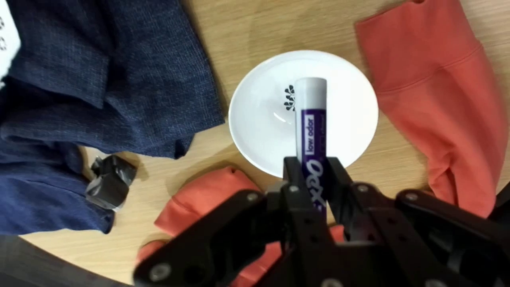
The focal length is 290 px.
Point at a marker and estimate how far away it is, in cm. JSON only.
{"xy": [310, 87], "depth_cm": 16.1}
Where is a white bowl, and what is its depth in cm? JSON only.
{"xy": [261, 114], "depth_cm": 34.6}
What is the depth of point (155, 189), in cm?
45.9
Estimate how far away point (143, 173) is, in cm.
44.3
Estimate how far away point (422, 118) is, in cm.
32.1
